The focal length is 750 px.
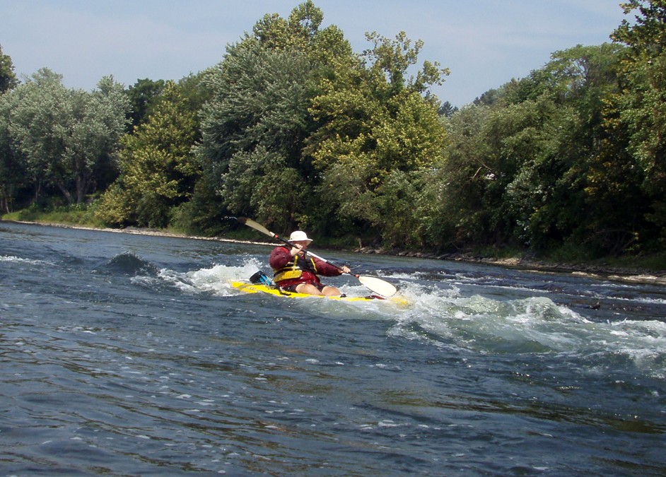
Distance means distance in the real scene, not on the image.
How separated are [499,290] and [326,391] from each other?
10.4m

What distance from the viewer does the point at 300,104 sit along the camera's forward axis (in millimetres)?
38906

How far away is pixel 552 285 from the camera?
17.7 metres

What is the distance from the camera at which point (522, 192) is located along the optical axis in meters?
27.5

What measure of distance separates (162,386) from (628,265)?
20.6 meters

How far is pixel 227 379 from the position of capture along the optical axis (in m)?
6.53

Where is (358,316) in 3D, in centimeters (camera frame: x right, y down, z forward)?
(35, 110, 1062)

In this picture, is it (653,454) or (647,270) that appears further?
(647,270)

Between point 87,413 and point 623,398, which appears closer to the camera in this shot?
point 87,413

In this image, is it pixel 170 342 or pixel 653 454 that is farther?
pixel 170 342

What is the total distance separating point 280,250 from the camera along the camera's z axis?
42.6 feet

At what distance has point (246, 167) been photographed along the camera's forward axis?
38812 mm

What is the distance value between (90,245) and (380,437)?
829 inches

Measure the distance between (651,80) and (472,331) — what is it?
14.9 metres

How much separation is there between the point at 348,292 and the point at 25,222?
136 ft

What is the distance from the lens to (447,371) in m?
7.27

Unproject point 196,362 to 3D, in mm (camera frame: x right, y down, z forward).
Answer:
(-1293, 1176, 7105)

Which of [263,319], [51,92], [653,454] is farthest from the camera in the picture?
[51,92]

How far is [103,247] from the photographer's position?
23.8 metres

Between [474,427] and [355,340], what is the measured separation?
3.37 metres

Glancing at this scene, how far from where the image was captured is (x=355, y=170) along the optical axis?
1363 inches

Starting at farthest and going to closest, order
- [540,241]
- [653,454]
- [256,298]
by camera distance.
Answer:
[540,241]
[256,298]
[653,454]

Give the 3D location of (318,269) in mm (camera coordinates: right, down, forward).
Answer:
(-253, 543, 13133)
